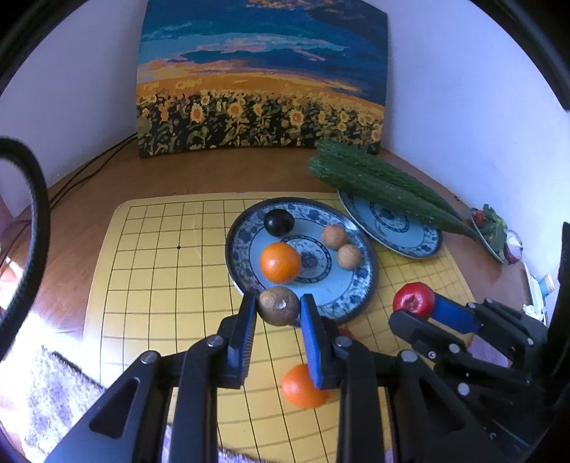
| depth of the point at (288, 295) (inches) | 4.6 |
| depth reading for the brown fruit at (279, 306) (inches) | 4.4 |
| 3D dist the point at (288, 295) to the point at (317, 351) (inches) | 1.7 |
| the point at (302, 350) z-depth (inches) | 6.2 |
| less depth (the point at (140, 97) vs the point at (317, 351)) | point at (317, 351) |
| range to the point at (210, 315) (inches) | 6.4 |
